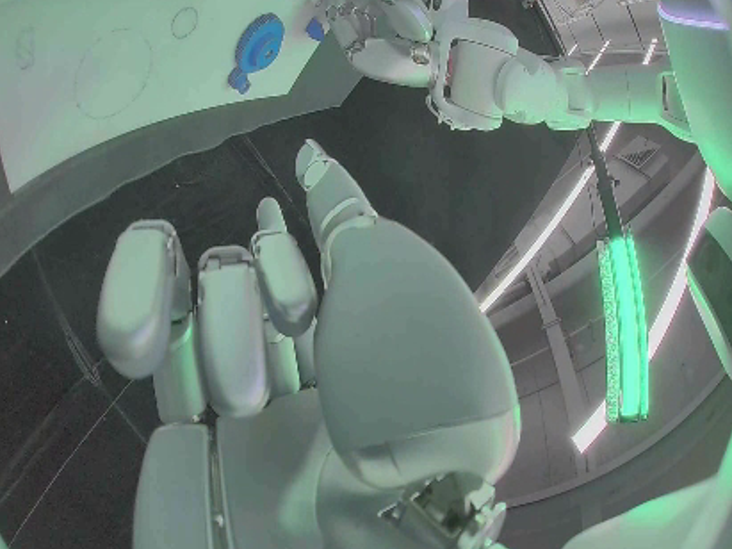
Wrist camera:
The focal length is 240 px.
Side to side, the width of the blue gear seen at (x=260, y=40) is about 5.9 centimetres.
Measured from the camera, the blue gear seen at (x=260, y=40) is 21.1 centimetres away.
